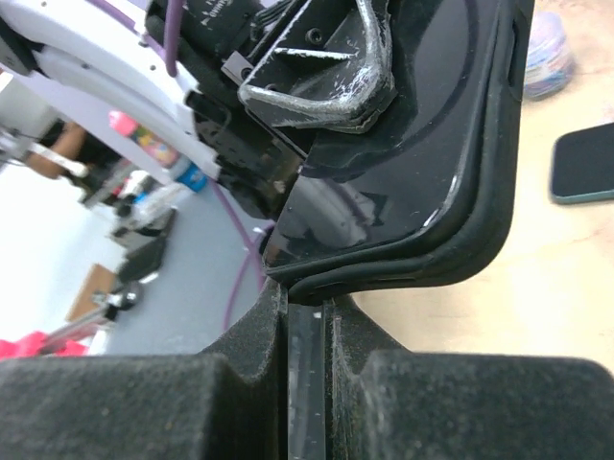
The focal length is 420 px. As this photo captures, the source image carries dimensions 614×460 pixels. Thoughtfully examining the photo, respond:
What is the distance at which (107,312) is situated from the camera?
0.76 m

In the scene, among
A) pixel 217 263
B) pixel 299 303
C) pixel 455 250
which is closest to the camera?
pixel 455 250

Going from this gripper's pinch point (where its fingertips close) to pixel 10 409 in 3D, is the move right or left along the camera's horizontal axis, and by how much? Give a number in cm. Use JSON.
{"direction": "left", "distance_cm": 2.3}

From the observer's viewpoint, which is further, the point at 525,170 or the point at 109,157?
the point at 109,157

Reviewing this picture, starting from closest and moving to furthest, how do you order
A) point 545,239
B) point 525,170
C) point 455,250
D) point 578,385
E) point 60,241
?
point 578,385 → point 455,250 → point 545,239 → point 525,170 → point 60,241

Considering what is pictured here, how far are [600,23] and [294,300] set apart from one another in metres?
0.46

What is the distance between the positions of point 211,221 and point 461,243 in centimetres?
67.4

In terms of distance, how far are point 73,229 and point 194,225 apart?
8.221 feet

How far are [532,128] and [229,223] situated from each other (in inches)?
17.66

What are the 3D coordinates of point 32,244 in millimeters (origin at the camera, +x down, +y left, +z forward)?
(94, 1734, 2627)

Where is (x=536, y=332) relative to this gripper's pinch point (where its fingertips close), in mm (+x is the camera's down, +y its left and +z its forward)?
(53, -159, 134)

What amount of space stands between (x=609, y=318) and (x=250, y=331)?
0.27 m

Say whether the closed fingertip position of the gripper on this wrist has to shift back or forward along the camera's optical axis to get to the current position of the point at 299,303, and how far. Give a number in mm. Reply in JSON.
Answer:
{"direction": "back", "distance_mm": 39}

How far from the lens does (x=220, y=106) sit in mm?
304

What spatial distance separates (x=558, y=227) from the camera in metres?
0.32

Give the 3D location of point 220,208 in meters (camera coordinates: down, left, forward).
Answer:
(-0.038, 0.152, 0.732)

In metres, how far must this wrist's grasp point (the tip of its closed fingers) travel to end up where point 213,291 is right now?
0.46

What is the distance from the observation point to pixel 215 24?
23.6cm

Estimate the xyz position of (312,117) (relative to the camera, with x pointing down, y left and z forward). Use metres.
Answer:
(-0.036, -0.002, 0.135)

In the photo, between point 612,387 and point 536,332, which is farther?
point 536,332

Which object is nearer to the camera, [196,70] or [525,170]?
[196,70]

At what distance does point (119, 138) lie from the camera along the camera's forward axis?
3.107ft

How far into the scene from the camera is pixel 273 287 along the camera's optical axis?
0.12 meters

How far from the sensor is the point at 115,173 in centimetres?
160.2

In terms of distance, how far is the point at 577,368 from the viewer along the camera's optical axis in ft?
0.11

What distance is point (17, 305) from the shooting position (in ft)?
8.01

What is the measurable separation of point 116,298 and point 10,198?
7.934 feet
